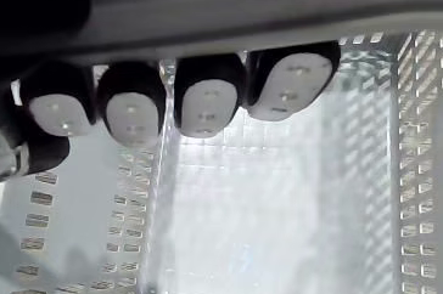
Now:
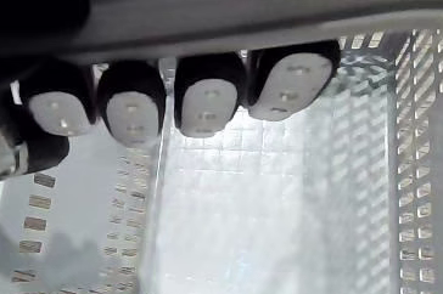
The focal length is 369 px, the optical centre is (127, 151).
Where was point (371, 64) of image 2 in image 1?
[376, 59]
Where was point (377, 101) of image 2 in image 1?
[382, 97]
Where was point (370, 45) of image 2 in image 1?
[372, 40]
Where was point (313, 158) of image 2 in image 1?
[319, 159]
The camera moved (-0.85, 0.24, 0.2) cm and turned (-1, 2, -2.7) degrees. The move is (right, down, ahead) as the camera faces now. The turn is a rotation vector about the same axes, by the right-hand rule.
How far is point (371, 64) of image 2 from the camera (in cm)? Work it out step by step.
Same point in image 1: (376, 59)
Lens distortion: small
Without the rotation = (376, 59) rotated by (1, -2, 2.7) degrees = (363, 66)
Disparity in x = 363 - 371 = -8 px, too small to triangulate
Estimated depth ~ 30.1 cm
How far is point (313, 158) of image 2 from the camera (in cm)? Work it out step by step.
Same point in image 1: (319, 159)
Lens distortion: small
Without the rotation = (319, 159) rotated by (1, -2, 2.7) degrees = (302, 161)
Disparity in x = 302 - 313 = -11 px
Pixels from centre = 302 - 127 = 175 px
Depth = (focal length * move right - pixels from centre * move ahead) / disparity = (369 * (-0.85) - 175 * 0.2) / (-11) = (-313.65 - 35) / (-11) = -348.65 / (-11) = 31.7 cm
